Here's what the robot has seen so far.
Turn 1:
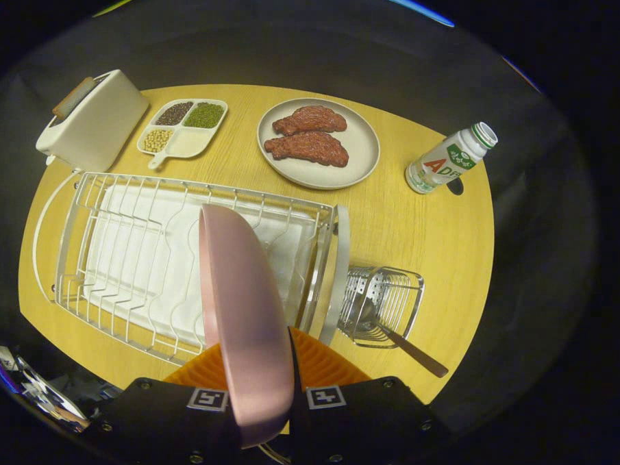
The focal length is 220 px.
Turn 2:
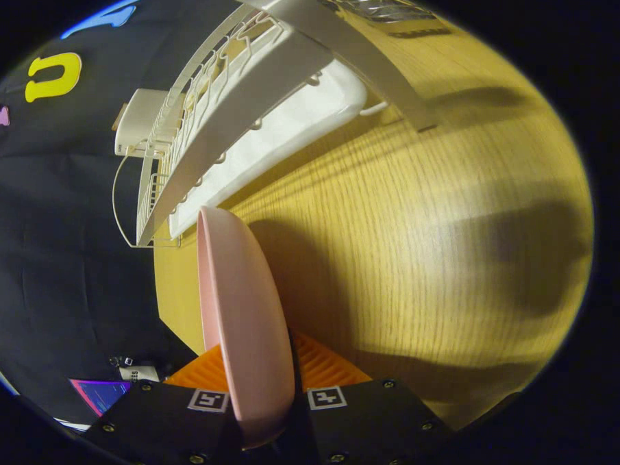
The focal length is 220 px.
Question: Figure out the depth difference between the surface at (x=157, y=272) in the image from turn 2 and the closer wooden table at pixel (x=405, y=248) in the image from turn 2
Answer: 46.2 cm

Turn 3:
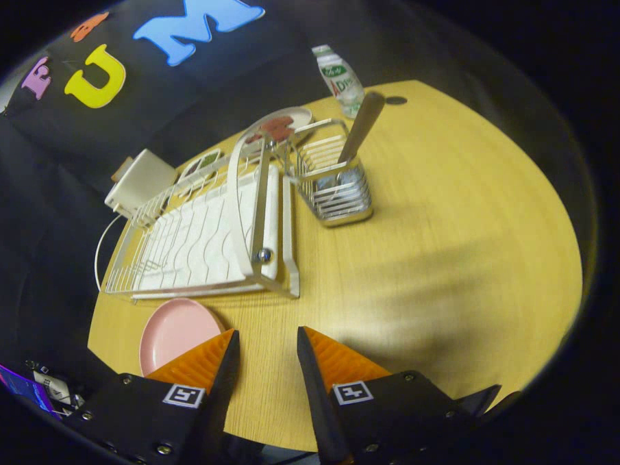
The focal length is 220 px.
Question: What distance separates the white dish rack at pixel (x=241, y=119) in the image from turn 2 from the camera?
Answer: 7.0 cm

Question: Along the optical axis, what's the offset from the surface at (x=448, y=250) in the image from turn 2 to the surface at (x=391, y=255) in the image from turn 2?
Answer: 2.0 cm

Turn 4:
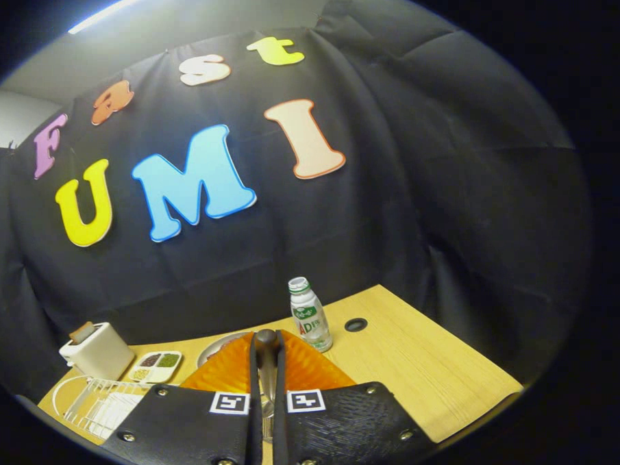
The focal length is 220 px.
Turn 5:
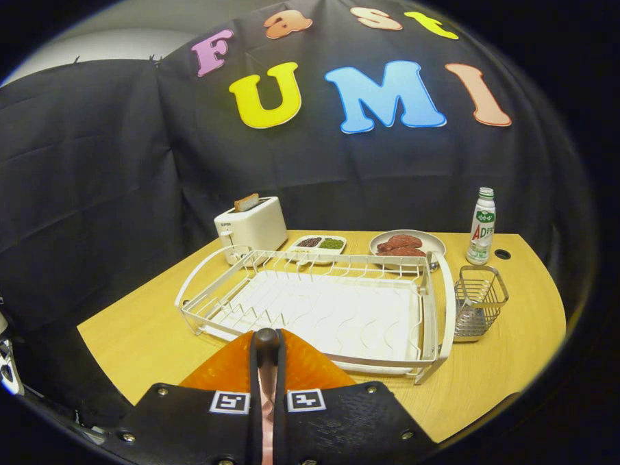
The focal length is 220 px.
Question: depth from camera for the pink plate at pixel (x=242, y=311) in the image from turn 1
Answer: 7.4 cm

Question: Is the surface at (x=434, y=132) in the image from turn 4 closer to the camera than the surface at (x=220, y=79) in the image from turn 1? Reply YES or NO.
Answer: NO

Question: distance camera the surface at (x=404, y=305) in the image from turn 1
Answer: 31.9 cm

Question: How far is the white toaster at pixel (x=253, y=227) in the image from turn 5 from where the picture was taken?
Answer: 58.2 cm

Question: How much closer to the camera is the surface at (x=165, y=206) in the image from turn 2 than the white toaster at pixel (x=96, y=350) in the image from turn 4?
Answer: 16.0 cm

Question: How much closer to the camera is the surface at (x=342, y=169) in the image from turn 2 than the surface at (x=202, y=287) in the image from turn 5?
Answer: 39.1 cm

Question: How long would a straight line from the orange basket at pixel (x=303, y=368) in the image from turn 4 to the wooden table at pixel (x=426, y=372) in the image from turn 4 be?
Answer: 34.2 cm

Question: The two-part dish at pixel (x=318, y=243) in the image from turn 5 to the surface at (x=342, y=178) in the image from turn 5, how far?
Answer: 28.3 cm

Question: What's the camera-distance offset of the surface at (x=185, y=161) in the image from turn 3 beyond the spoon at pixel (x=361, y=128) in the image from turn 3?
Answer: 58.3 cm

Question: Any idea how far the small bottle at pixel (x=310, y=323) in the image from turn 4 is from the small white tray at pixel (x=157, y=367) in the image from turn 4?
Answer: 45.7 cm

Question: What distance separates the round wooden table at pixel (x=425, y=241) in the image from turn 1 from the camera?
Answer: 35.6 cm

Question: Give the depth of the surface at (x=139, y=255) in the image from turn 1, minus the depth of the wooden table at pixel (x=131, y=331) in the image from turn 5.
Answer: -6.3 cm

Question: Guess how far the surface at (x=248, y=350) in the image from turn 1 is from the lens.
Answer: 6.6 cm

